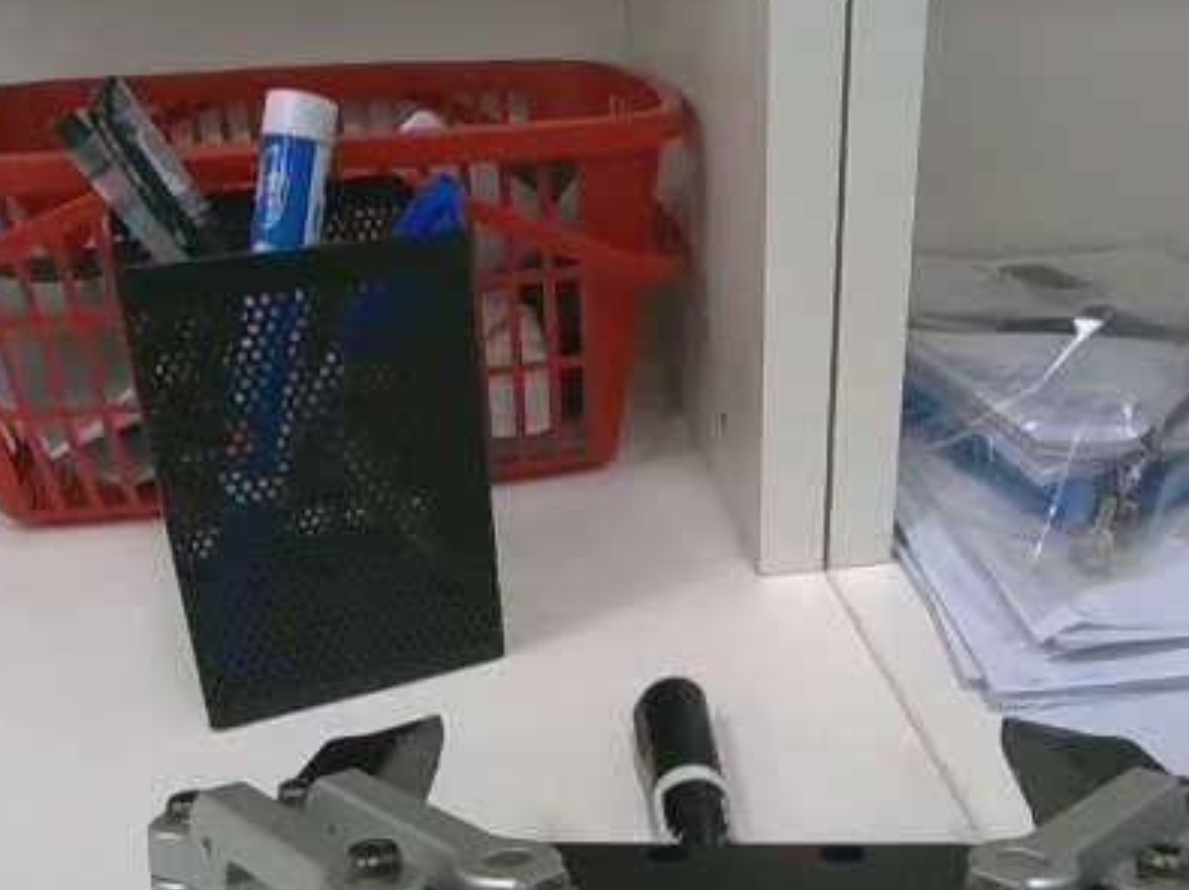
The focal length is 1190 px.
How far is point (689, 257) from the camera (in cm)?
39.3
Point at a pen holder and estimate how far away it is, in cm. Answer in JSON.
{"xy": [309, 378], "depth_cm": 24.7}
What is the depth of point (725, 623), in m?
0.31
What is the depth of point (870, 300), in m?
0.30
